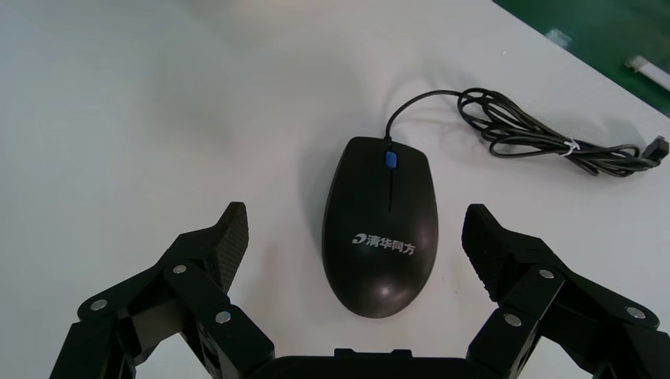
Do you know how wide the black mouse is, in millimeters? Leave out the unit. -> 67
Could you tell me how long the black mouse is in the real world, in millimeters? Leave out the unit. -> 112
